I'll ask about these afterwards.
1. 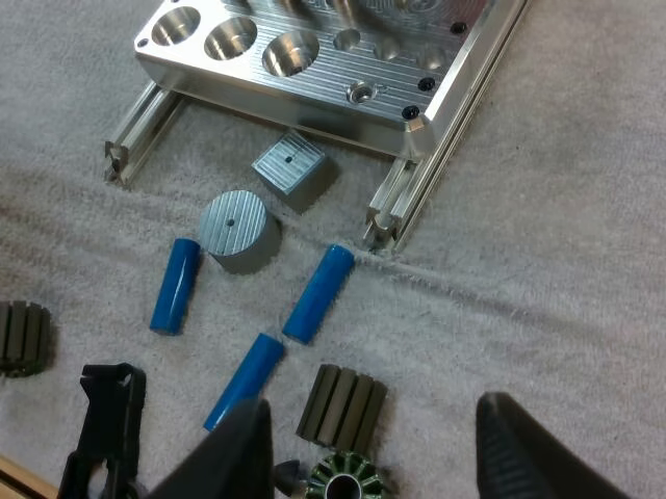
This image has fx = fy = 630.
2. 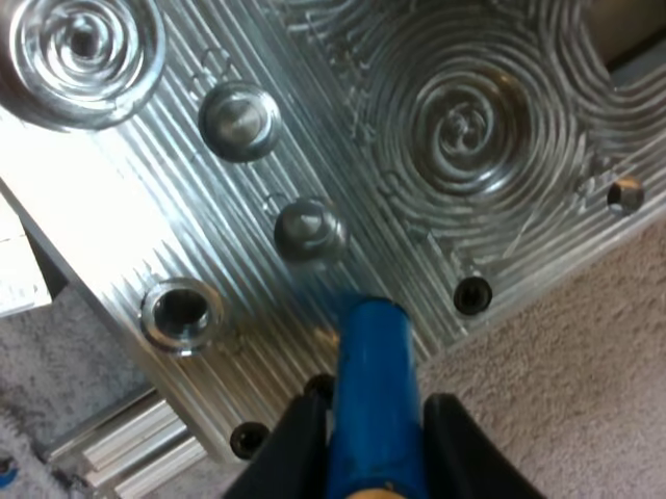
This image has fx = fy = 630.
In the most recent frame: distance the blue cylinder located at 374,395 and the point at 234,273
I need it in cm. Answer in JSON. {"value_cm": 5.5}
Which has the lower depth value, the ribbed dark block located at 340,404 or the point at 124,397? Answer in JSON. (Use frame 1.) {"value": "ribbed dark block located at 340,404"}
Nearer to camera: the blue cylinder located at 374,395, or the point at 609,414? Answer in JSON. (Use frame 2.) {"value": "blue cylinder located at 374,395"}
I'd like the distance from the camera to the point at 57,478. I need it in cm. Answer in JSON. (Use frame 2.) {"value_cm": 21.0}
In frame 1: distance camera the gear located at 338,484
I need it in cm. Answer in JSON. {"value_cm": 31.3}
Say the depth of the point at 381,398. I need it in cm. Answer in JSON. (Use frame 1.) {"value_cm": 34.4}
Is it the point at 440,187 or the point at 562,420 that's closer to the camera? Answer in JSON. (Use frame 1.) {"value": "point at 562,420"}
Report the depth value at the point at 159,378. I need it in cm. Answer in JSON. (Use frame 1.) {"value_cm": 40.8}
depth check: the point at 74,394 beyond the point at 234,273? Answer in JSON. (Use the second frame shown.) {"value": true}
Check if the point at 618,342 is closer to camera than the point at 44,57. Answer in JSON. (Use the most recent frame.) {"value": false}
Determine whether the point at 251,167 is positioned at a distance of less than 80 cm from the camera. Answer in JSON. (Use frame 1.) {"value": true}
